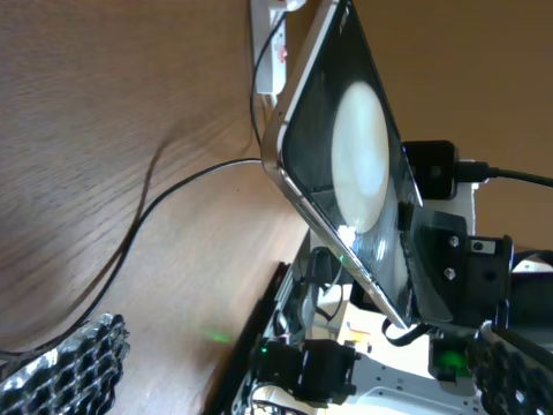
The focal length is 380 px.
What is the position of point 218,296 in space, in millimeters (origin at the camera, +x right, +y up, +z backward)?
(-71, -111, -472)

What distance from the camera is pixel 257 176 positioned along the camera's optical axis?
1.773 ft

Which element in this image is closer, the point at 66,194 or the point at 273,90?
the point at 66,194

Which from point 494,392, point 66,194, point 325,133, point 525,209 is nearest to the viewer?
point 494,392

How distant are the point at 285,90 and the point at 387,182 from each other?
80 millimetres

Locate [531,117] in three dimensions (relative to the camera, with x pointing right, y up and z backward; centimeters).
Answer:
(50.8, 18.1, -70.3)

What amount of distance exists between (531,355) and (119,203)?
0.899 ft

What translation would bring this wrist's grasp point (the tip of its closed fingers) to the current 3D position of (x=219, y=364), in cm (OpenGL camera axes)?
(-8.2, -17.6, -41.1)

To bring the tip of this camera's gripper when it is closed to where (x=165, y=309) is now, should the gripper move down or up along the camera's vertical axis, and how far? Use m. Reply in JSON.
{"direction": "down", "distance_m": 0.063}

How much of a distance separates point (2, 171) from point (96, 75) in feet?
0.279

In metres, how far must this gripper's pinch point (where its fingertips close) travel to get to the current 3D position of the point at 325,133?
0.061

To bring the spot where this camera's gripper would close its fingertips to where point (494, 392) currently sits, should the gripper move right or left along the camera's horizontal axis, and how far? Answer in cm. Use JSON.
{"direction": "right", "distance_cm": 4.7}

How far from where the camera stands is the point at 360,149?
0.451ft

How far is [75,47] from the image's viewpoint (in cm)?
23.3

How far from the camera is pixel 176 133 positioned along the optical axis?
1.125ft

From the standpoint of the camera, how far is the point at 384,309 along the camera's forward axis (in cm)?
18.2

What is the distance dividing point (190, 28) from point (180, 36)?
20 mm

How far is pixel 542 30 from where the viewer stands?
63.6 cm

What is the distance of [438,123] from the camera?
30.53 inches

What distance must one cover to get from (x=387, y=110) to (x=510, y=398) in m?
0.115

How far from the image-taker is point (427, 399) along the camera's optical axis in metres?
0.481

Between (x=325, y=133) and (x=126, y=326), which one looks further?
(x=126, y=326)

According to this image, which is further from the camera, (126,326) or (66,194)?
(126,326)

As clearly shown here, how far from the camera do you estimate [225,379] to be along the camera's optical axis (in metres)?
0.524

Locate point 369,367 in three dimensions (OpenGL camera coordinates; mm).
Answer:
(131, -225, -516)

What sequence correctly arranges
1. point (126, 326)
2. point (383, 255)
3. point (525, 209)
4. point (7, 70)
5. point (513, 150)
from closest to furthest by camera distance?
1. point (383, 255)
2. point (7, 70)
3. point (126, 326)
4. point (513, 150)
5. point (525, 209)

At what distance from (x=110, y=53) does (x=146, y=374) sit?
0.271 meters
